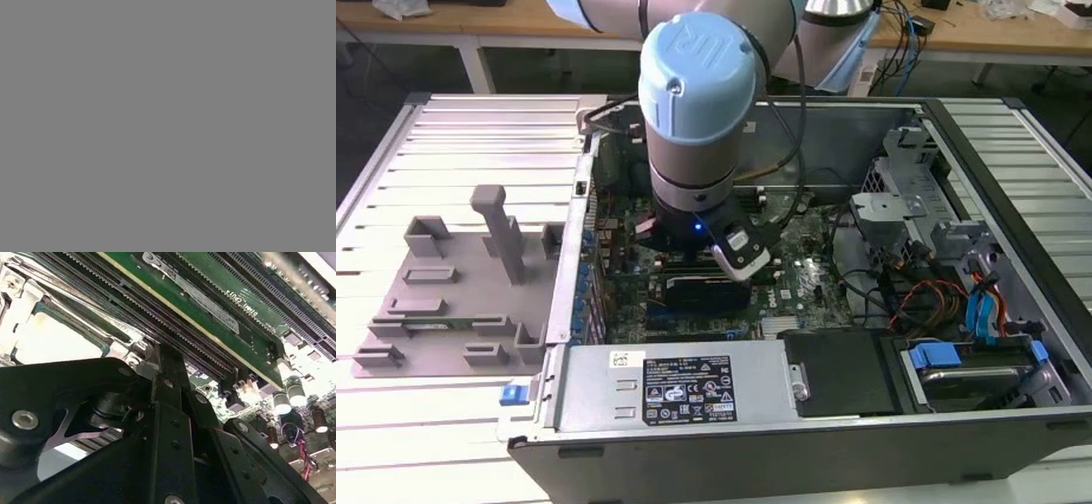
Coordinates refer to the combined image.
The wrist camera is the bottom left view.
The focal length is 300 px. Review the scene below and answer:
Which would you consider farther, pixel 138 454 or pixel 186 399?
pixel 186 399

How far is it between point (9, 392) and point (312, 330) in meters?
0.12

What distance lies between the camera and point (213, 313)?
0.378 ft

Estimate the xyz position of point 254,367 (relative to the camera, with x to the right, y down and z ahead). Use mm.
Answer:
(33, -4, 115)

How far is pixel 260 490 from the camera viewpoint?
0.08m

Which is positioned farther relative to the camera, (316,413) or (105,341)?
(316,413)

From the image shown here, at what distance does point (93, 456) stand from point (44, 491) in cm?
1.7

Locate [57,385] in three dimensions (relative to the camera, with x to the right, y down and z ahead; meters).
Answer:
(-0.033, 0.002, 0.086)

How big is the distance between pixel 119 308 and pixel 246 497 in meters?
0.10

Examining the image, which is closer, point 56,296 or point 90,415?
point 90,415

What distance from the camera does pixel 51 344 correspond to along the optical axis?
15.4cm

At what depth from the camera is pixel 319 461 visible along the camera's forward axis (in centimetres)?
17.9

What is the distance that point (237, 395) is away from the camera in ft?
0.49

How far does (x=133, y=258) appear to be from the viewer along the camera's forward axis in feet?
0.33

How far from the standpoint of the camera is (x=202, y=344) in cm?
14.7

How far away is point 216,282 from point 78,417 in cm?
8.0

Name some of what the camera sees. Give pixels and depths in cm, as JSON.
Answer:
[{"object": "cpu", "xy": [51, 342], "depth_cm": 15.2}]

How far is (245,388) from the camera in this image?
0.482ft
